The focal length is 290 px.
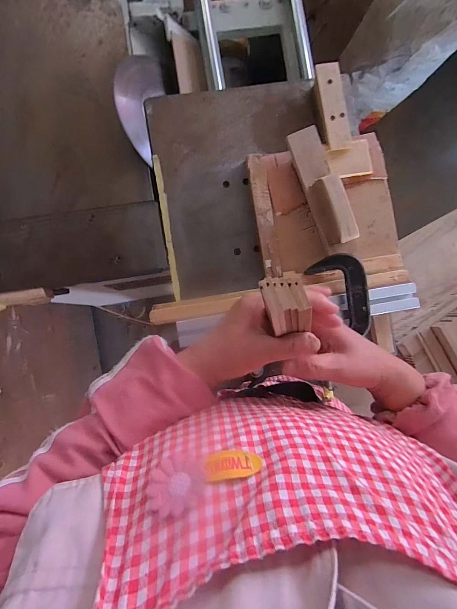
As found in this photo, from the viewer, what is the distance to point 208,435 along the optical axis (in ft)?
0.73

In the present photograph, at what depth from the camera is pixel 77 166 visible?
1.575 feet

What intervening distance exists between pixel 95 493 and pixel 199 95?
57.3cm

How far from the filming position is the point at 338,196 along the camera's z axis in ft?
1.40

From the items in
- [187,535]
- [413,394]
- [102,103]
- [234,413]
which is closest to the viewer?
[187,535]

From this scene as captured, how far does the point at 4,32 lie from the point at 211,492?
0.73 meters

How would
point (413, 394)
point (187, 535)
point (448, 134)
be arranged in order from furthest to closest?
point (448, 134), point (413, 394), point (187, 535)

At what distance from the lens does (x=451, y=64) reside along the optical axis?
1.18 metres

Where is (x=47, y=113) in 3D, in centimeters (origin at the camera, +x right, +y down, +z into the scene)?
(-29.5, -31.2, 47.9)

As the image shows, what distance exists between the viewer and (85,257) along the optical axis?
18.98 inches

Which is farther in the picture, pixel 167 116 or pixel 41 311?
pixel 41 311

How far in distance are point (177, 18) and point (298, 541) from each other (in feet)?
2.51

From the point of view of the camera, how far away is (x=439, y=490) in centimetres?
20.7

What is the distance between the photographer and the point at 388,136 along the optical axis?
134.6 cm

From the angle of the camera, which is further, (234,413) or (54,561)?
(234,413)

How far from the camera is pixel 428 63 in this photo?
0.92 metres

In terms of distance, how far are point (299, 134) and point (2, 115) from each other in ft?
1.55

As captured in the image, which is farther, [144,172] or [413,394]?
[144,172]

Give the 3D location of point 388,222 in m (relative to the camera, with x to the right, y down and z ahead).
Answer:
(0.267, -0.137, 0.488)

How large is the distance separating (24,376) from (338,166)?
815 mm

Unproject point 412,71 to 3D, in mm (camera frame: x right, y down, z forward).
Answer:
(607, -766, 967)

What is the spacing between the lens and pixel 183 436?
0.23 m

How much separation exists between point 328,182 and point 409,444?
13.65 inches
